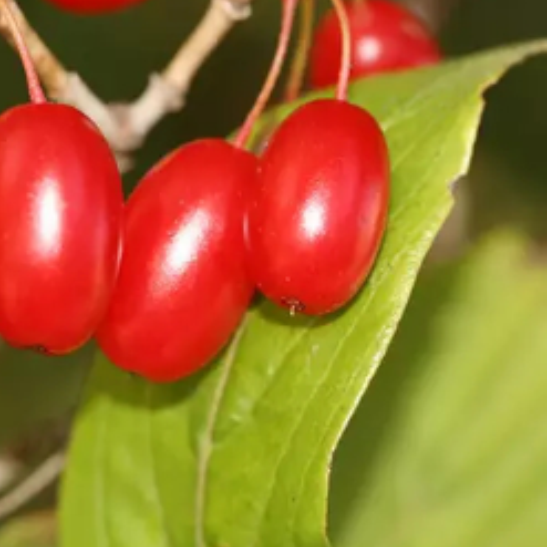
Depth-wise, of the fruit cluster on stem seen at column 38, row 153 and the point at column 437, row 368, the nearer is the fruit cluster on stem seen at column 38, row 153.
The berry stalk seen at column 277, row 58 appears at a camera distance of 139 mm.
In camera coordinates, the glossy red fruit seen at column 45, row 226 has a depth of 131 mm.
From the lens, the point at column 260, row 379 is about 146 mm away.
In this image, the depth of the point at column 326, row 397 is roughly 139 mm.
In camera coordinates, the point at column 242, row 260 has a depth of 139 mm.
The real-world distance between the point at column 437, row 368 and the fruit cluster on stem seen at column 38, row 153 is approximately 51 mm.
